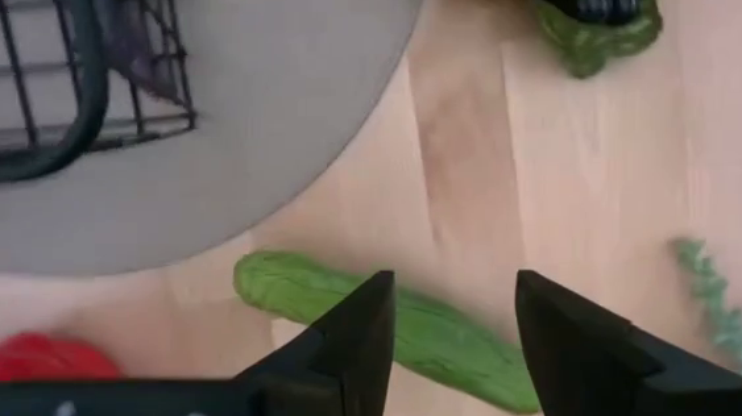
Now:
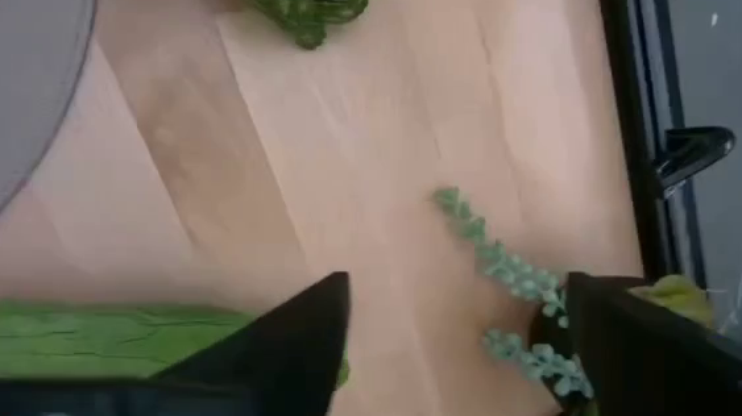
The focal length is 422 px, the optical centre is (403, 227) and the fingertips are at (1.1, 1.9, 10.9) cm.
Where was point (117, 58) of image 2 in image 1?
[416, 71]
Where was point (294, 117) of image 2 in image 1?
[550, 142]
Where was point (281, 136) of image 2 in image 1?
[534, 158]
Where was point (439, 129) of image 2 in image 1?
[694, 173]
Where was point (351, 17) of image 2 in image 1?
[633, 51]
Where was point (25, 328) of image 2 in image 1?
[314, 282]
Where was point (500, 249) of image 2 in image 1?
[738, 318]
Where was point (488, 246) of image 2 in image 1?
[724, 312]
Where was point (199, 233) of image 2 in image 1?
[442, 231]
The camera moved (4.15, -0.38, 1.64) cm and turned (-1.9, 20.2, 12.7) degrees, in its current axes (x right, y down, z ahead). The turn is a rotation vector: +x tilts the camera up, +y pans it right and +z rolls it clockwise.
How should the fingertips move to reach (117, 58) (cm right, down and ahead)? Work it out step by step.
In image 1: (416, 71)
Lens distortion: small
Corrected for the turn = (416, 71) rotated by (1.9, -20.2, -12.7) degrees = (222, 62)
Disparity in x = 222 - 117 = 105 px
Pixels from centre = 222 - 403 = -181 px
Depth = (focal length · move right - pixels from centre · move ahead) / disparity = (422 · 4.15 - (-181) · 1.64) / 105 = (1751.3 - (-296.84)) / 105 = 2048.14 / 105 = 19.5 cm
Right of the camera ≈ -13.4 cm
Down from the camera ≈ -7.9 cm
From the fingertips = (right, down, depth) - fingertips = (-13.4, -7.9, 19.5) - (1.1, 1.9, 10.9) = (-14.5, -9.8, 8.6) cm
Between the fingers? no
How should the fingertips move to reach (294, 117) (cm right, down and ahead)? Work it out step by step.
In image 1: (550, 142)
Lens distortion: small
Corrected for the turn = (550, 142) rotated by (1.9, -20.2, -12.7) degrees = (375, 119)
Disparity in x = 375 - 294 = 81 px
Pixels from centre = 375 - 403 = -28 px
Depth = (focal length · move right - pixels from centre · move ahead) / disparity = (422 · 4.15 - (-28) · 1.64) / 81 = (1751.3 - (-45.92)) / 81 = 1797.22 / 81 = 22.2 cm
Right of the camera = (x - centre x) · depth / focal length = (294 - 403) · 22.2 / 422 = -5.7 cm
Down from the camera = (y - centre y) · depth / focal length = (117 - 227) · 22.2 / 422 = -5.8 cm
From the fingertips = (right, down, depth) - fingertips = (-5.7, -5.8, 22.2) - (1.1, 1.9, 10.9) = (-6.8, -7.7, 11.3) cm
Between the fingers? no
